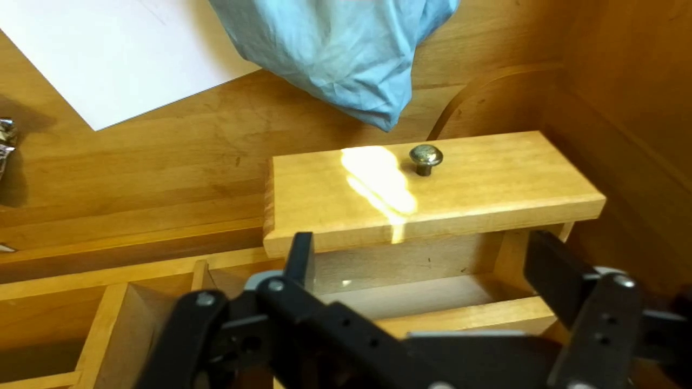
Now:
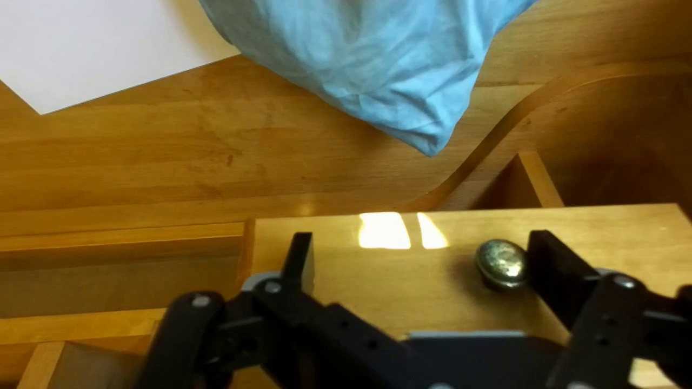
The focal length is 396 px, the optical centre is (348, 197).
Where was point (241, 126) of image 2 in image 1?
[247, 131]
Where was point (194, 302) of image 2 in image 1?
on the gripper
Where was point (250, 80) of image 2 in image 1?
[254, 94]
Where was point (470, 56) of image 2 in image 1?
[402, 54]
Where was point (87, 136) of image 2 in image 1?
[128, 147]
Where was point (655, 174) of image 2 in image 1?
[555, 142]
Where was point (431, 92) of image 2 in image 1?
[380, 80]
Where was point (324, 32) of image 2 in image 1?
[309, 40]
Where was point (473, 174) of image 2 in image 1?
hidden
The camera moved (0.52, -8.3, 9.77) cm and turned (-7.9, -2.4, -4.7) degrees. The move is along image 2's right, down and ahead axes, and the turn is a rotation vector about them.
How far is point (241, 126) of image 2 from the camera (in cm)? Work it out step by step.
Match in image 1: (247, 131)
Lens distortion: small
Corrected for the turn = (247, 131) rotated by (7.9, 2.4, 4.7) degrees = (269, 66)
Parallax in y = 66 - 126 = -60 px
Pixels from centre = 66 - 197 = -131 px
Depth = (focal length * move down - pixels from centre * move ahead) / parallax = (396 * (-8.3) - (-131) * 9.77) / (-60) = (-3286.8 - (-1279.87)) / (-60) = -2006.93 / (-60) = 33.4 cm
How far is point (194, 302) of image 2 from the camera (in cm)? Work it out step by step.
Match in image 1: it moves with the camera, so can't triangulate
Depth by eye ≈ 10.6 cm
